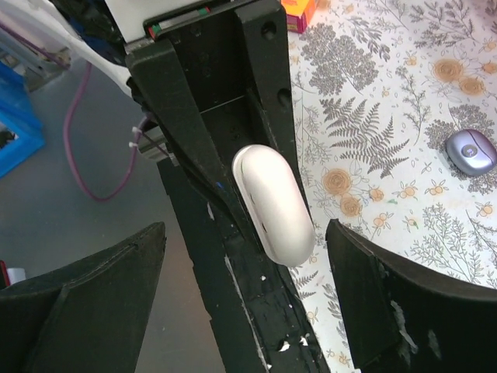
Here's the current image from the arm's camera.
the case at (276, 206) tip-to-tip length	2.6 in.
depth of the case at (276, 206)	5.7 in.
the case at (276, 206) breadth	1.1 in.
